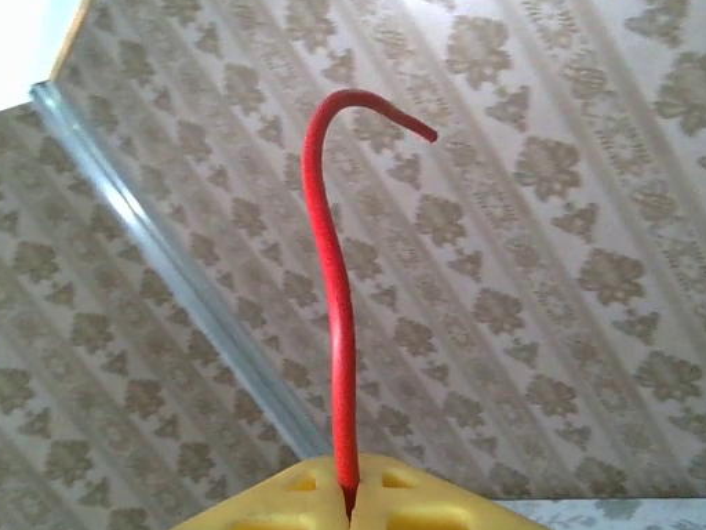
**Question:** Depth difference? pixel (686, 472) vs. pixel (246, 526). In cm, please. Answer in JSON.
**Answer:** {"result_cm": 56}

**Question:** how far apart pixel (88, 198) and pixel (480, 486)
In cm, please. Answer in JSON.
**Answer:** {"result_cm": 80}

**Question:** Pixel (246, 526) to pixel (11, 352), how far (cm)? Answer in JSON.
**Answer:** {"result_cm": 84}

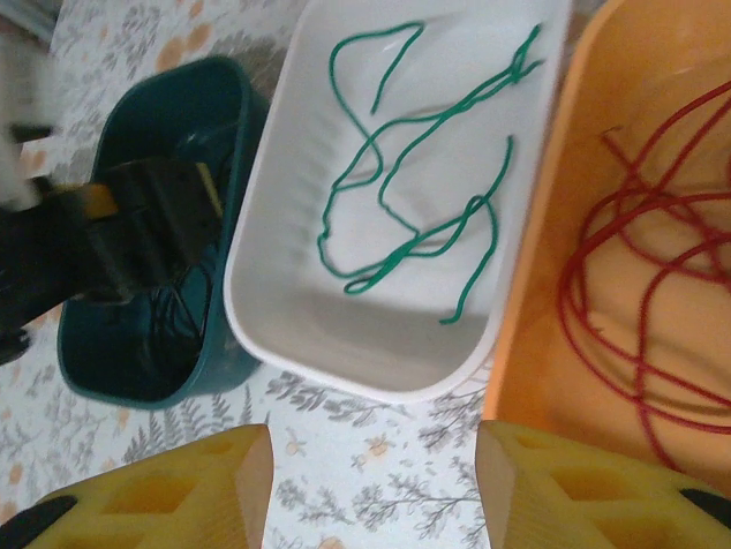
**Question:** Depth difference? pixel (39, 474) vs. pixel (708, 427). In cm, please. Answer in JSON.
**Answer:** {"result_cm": 24}

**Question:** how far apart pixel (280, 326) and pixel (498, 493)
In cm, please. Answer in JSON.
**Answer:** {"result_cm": 21}

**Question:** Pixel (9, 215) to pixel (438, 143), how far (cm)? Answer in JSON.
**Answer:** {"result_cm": 23}

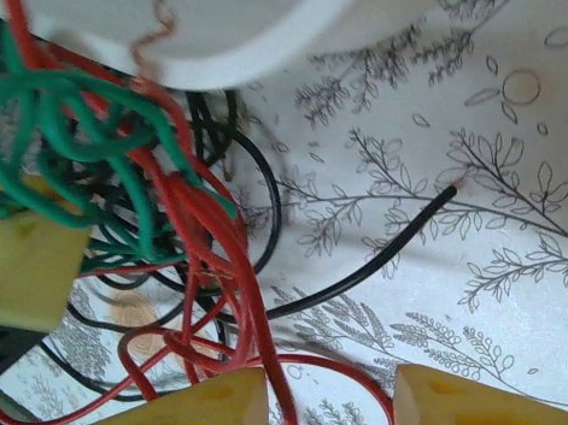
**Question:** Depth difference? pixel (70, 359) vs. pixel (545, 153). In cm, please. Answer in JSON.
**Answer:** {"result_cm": 18}

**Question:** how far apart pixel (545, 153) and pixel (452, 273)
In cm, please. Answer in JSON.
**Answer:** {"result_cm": 4}

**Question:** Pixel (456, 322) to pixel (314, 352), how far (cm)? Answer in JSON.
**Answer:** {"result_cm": 6}

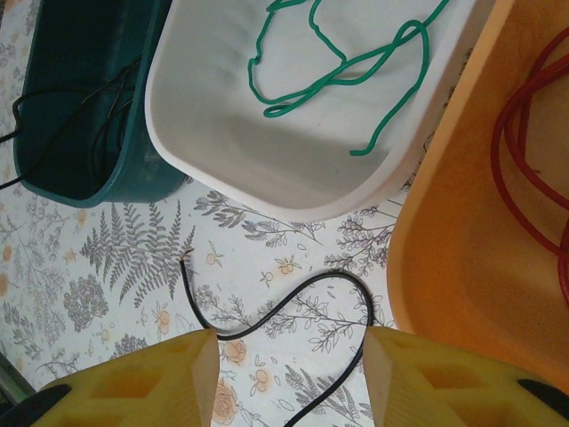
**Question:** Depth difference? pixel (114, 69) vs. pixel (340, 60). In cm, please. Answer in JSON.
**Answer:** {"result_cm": 12}

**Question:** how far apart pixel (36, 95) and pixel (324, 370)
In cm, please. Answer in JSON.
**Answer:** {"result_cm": 32}

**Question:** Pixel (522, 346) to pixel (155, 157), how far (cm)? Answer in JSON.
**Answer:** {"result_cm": 23}

